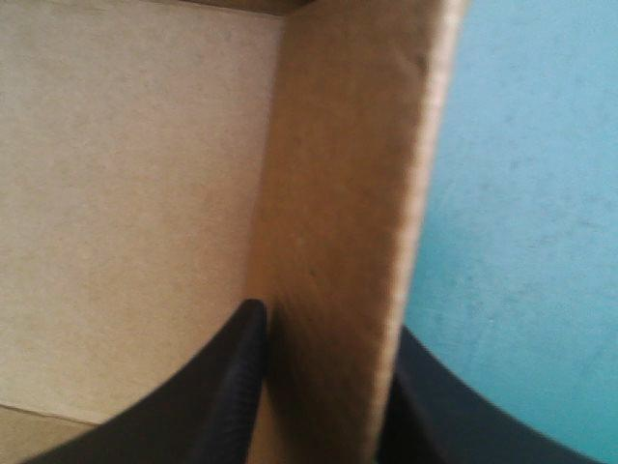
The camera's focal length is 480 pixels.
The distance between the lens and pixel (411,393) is 7.8 cm.
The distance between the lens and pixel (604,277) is 18.5 cm.
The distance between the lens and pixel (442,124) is 18.4 cm.
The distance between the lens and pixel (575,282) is 18.7 cm.
